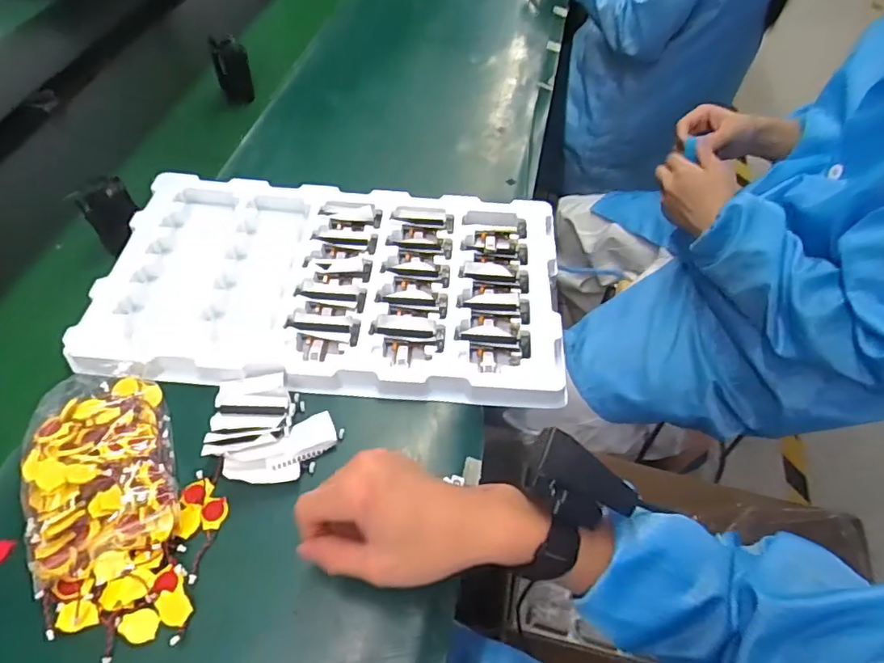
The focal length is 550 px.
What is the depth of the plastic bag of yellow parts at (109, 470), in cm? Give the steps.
Opposite edges: (70, 377), (70, 581)
True size ≈ 15.3 cm
Size in pixels = 581 - 377 = 204 px
Depth = focal length · true size / size in pixels = 550 · 15.3 / 204 = 41.2 cm
